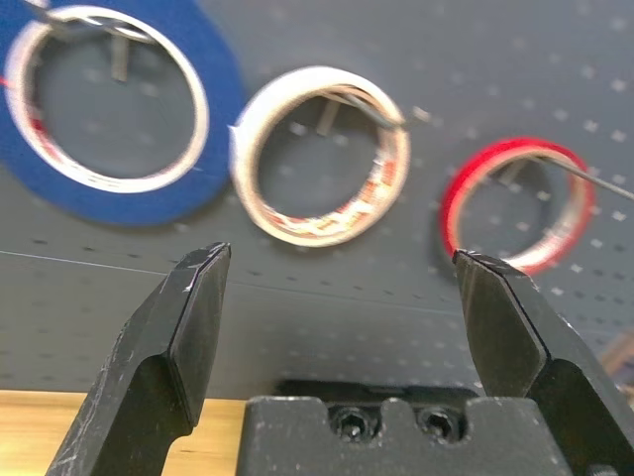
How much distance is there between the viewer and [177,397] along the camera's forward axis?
8.1cm

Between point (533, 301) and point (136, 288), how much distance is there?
0.227 m

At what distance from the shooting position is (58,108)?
0.183 metres

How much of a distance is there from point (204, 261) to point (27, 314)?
21.4cm

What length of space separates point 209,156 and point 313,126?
0.057 m

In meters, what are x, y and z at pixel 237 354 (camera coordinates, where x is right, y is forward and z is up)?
(-0.055, 0.294, -0.089)

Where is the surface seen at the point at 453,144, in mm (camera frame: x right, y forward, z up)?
(85, 233, 55)

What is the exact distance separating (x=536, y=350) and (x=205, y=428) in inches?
11.04

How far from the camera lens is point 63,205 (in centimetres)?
20.0

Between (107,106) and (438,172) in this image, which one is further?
(438,172)

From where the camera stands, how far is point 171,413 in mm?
81

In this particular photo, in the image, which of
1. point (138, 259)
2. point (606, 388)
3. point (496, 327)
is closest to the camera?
point (606, 388)

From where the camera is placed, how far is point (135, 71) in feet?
0.590

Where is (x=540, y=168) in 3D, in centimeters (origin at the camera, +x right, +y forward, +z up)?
(14.9, 25.3, 4.4)

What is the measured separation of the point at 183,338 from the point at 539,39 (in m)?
0.234

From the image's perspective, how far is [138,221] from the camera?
215mm

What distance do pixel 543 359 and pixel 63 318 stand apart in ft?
0.891

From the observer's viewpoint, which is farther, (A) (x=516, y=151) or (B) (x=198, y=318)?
(A) (x=516, y=151)

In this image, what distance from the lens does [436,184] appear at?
0.803ft

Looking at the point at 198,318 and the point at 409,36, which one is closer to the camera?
the point at 198,318

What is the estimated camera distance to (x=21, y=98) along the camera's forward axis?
0.573 feet

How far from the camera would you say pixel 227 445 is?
0.960 ft

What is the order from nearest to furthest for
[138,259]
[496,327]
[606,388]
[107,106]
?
[606,388]
[496,327]
[107,106]
[138,259]
